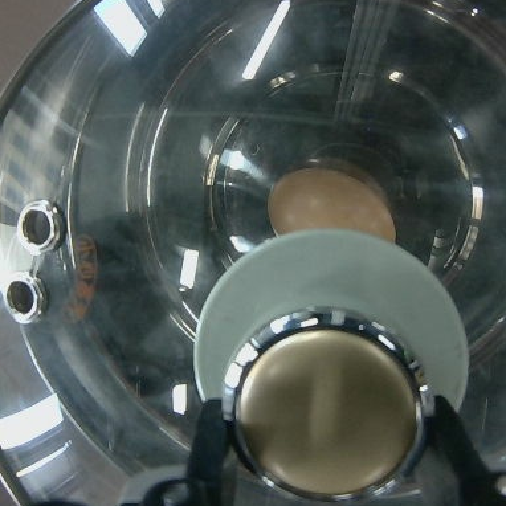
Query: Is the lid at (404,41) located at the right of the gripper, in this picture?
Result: Yes
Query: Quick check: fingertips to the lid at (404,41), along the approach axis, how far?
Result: 10.6 cm
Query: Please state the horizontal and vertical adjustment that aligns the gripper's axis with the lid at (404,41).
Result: Right by 4.1 cm, then up by 11.8 cm
